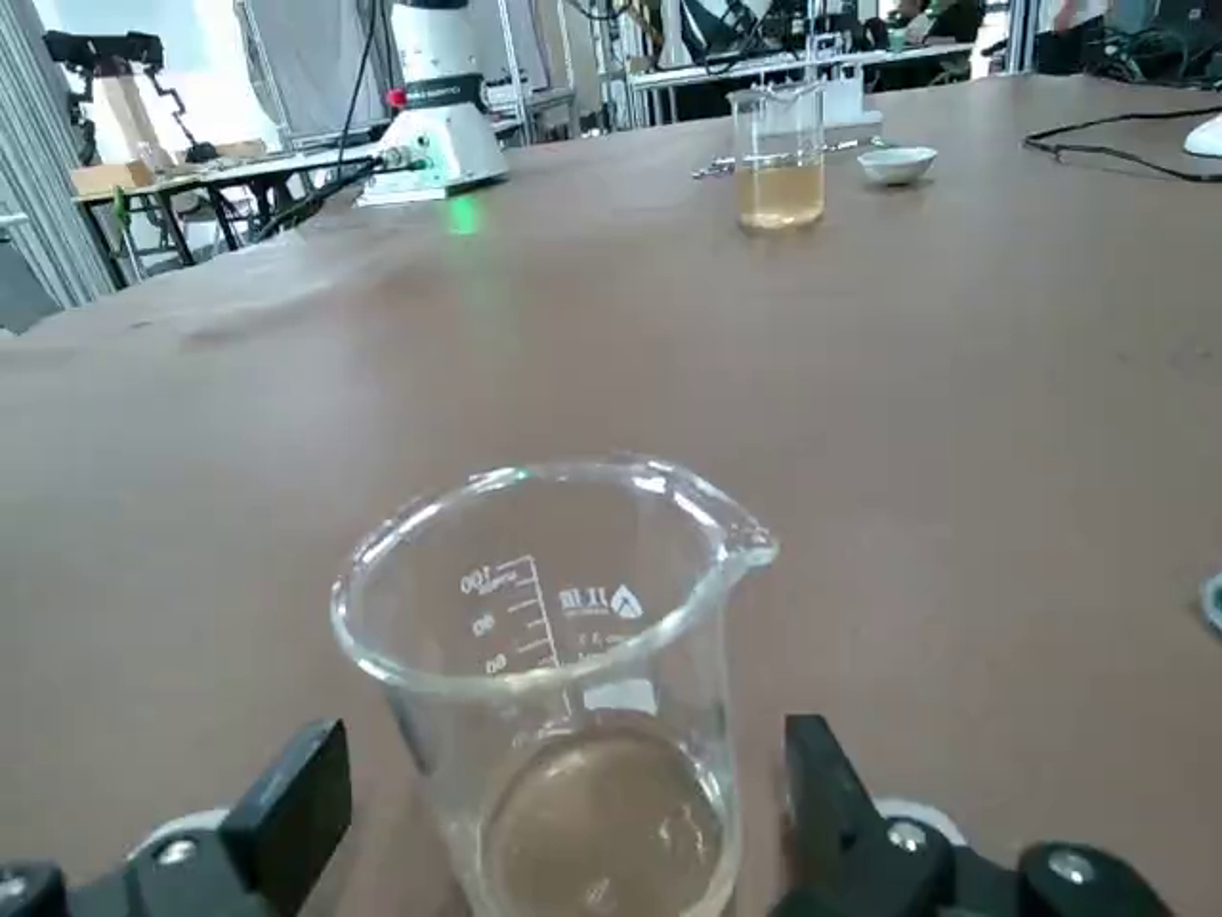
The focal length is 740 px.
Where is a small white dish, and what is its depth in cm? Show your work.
Location: (902, 163)
Opposite edges: (862, 166), (930, 166)
Size in the image = 930 - 862 = 68 px
True size ≈ 5.9 cm
Distance from the camera = focal length × true size / size in the image = 740 × 5.9 / 68 = 64.2 cm
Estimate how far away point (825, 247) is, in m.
0.522
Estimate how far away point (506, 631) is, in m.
0.145
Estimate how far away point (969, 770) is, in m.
0.147
